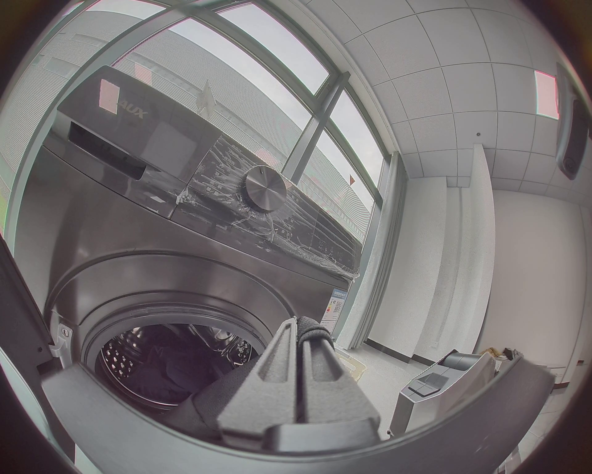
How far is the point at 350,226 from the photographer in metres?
1.77

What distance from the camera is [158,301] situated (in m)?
0.14

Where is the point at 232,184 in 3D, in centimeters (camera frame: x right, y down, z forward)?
(-7.1, -5.9, 17.0)

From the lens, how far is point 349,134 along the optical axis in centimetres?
153.8

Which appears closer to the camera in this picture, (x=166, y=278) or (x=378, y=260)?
(x=166, y=278)

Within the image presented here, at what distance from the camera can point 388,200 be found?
1932 millimetres

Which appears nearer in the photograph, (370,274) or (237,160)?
(237,160)

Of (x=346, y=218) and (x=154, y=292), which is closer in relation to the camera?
(x=154, y=292)

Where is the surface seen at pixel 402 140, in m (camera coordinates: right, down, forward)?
(1.548, -1.378, 1.836)

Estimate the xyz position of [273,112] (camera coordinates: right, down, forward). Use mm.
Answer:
(-167, -920, 1009)

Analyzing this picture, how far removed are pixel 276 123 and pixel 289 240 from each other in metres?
1.19

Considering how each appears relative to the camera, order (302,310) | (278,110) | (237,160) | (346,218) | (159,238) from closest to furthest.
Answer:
(159,238) → (237,160) → (302,310) → (278,110) → (346,218)

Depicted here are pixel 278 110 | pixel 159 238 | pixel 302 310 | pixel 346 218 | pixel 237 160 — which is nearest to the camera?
pixel 159 238

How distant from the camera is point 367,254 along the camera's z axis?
74.56 inches

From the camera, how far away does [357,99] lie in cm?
153.3

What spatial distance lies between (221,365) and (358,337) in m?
1.85

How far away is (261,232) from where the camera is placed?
0.20 meters

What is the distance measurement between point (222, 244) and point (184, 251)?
0.04 metres

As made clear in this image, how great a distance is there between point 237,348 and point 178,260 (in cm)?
50.2

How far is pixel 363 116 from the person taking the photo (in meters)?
1.65

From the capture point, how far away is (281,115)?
105.5 centimetres

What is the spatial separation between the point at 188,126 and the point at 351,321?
202.9 cm

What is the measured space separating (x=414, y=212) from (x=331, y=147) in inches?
69.81
